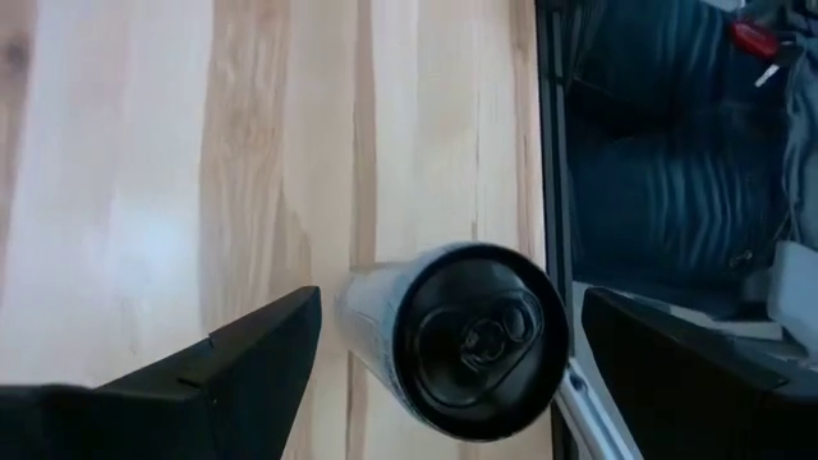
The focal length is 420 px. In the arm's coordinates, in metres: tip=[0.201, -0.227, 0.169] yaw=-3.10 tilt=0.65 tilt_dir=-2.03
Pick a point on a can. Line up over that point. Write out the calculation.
Can: at (453, 318)
Going straight down, the gripper lands at: (442, 306)
Offset right in the image ≈ 0.004 m
Offset up in the image ≈ -0.003 m
Image right, in the arm's axes = (cos(yaw), sin(yaw)) = (cos(-3.10), sin(-3.10)) = (-0.999, -0.042)
Image up, in the arm's axes = (-sin(yaw), cos(yaw)) = (0.042, -0.999)
Move = offset right * image right + offset up * image up = 0.004 * (-0.999, -0.042) + (-0.003) * (0.042, -0.999) = (-0.004, 0.003) m
Goal = tip + move = (0.201, -0.227) + (-0.004, 0.003) = (0.197, -0.224) m
Length of the move = sqrt((-0.004)^2 + 0.003^2) = 0.005 m
Lined up to begin with (within 0.02 m)? 0.005 < 0.02, so yes
